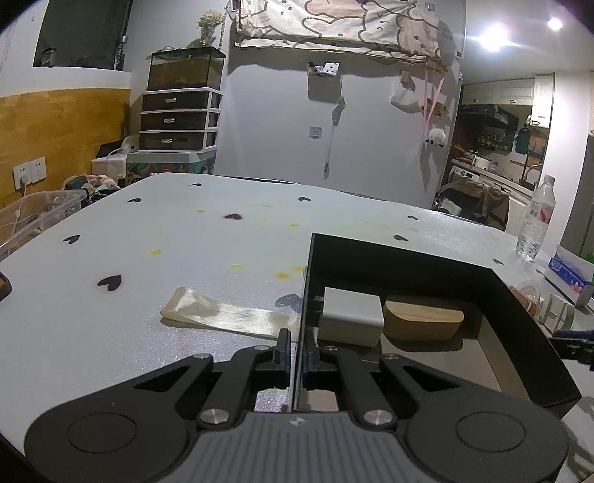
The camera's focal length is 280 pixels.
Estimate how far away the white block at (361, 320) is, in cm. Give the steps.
Actual size ~ 5.1 cm
Edge pixels: (321, 313), (384, 324)
Apparent size = sqrt((384 - 321)**2 + (324 - 313)**2) = 64 px
Depth = focal length * actual size / apparent size = 280 * 5.1 / 64 = 22.3 cm
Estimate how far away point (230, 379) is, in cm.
7.7
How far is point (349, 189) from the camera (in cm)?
131.8
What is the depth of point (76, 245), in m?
0.301
